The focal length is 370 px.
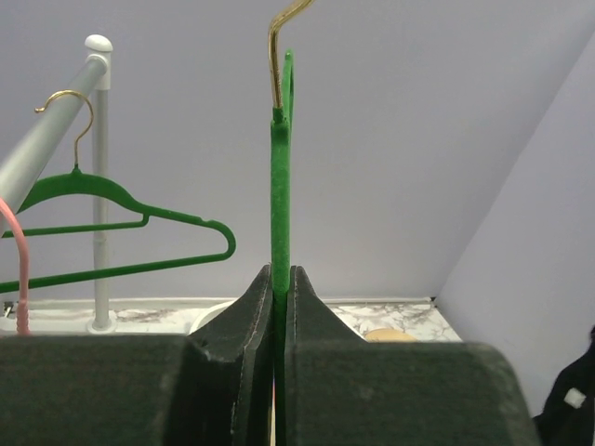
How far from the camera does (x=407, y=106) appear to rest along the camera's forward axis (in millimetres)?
800

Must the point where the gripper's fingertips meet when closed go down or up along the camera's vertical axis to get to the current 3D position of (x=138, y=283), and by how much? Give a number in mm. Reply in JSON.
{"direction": "down", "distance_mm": 115}

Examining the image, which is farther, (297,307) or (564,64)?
(564,64)

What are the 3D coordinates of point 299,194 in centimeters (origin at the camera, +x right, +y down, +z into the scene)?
(0.0, -7.6, 84.8)

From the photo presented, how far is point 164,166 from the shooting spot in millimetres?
723

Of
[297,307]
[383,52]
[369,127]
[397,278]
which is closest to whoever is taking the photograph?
[297,307]

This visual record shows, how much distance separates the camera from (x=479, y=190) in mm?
1004

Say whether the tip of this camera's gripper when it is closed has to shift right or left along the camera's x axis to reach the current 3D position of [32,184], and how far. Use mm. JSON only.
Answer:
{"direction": "left", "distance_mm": 155}

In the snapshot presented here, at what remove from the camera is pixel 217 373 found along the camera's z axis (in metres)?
0.04

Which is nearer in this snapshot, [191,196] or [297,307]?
[297,307]

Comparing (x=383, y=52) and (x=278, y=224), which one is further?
(x=383, y=52)

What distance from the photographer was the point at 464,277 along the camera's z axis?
1131mm

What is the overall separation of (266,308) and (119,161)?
0.70 meters

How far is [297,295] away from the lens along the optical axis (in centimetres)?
10.6

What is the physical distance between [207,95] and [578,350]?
97.5cm

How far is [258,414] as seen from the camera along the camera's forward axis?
68mm

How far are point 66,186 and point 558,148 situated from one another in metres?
1.03

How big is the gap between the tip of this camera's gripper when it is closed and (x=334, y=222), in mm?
780

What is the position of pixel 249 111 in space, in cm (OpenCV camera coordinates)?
(-9.9, -22.6, 71.2)

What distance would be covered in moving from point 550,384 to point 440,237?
0.45 m

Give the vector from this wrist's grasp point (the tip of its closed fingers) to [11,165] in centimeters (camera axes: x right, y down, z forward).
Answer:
(-16.0, -5.4, 5.8)

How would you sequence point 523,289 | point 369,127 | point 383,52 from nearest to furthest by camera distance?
point 383,52 < point 369,127 < point 523,289

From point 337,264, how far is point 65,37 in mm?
759

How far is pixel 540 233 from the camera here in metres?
0.92

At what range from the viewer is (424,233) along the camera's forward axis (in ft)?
3.40

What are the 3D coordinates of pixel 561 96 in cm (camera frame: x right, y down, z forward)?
(64.0, -32.2, 88.2)

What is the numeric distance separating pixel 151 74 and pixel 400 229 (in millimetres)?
705
